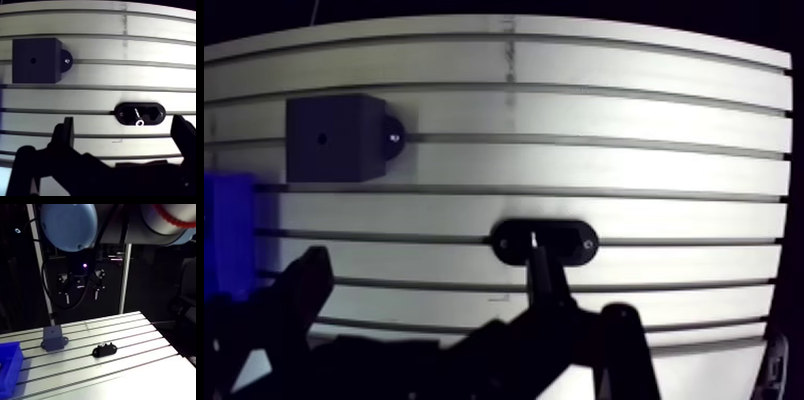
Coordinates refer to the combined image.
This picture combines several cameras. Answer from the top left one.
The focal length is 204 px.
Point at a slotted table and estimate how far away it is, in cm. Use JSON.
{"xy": [182, 54], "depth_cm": 38.1}
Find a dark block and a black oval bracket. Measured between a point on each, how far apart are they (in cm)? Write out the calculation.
Dark block: pixel (48, 71), depth ~ 32.1 cm
Black oval bracket: pixel (154, 111), depth ~ 37.7 cm
Difference across the image ~ 20.3 cm
Depth difference = 37.7 - 32.1 = 5.6 cm
Straight-line distance = sqrt(difference across the image**2 + depth difference**2) = sqrt(20.3**2 + 5.6**2) = 21.1 cm
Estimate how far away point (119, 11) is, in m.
0.37
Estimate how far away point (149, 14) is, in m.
0.37
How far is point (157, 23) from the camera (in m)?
0.37
